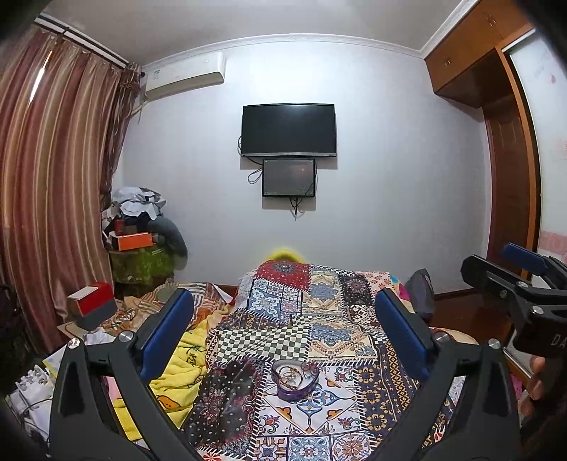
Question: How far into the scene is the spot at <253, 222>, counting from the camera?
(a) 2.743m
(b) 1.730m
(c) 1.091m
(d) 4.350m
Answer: b

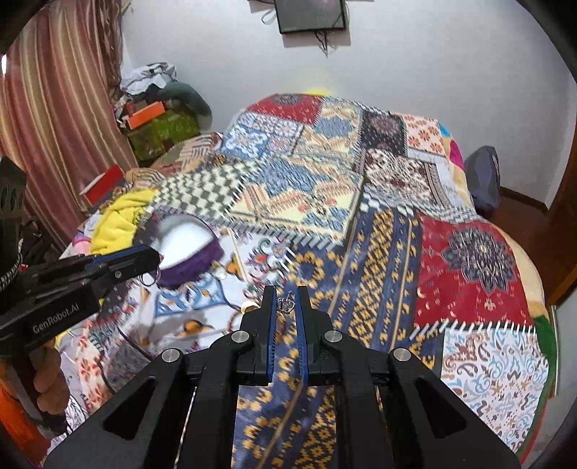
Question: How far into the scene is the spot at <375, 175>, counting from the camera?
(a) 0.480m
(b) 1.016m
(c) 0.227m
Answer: a

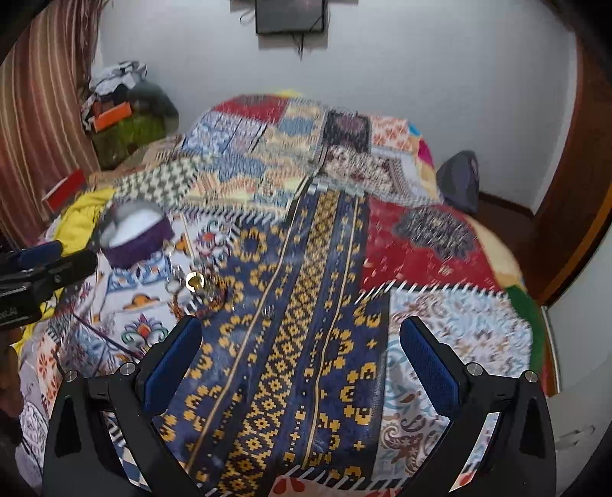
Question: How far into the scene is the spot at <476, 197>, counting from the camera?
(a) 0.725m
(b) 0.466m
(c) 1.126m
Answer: c

